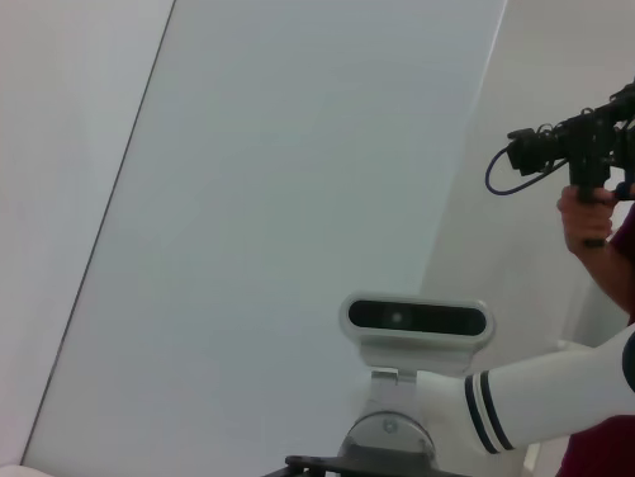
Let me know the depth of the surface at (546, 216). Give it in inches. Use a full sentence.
The photo places the surface at (546, 216) at a depth of 72.7 inches.
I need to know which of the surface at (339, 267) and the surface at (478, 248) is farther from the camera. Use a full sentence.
Comparing the surface at (339, 267) with the surface at (478, 248), the object at greater depth is the surface at (478, 248).
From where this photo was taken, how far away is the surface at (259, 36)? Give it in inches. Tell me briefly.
The depth of the surface at (259, 36) is 36.9 inches.
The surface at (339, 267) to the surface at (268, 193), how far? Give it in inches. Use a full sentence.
The distance from the surface at (339, 267) to the surface at (268, 193) is 4.8 inches.
